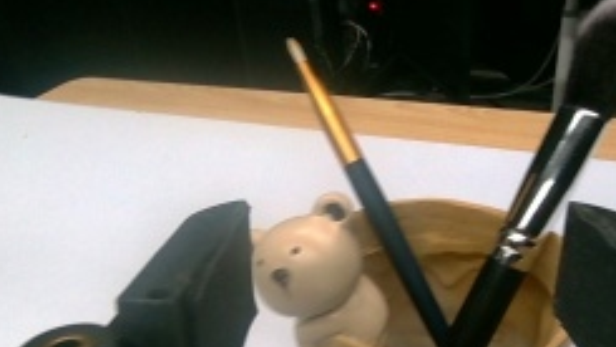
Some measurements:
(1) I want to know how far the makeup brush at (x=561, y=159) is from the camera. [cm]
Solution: 13.9
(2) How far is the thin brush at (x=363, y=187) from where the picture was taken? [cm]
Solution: 16.4
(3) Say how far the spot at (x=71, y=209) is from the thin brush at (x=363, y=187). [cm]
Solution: 26.3
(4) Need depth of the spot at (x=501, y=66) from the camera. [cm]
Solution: 173.2
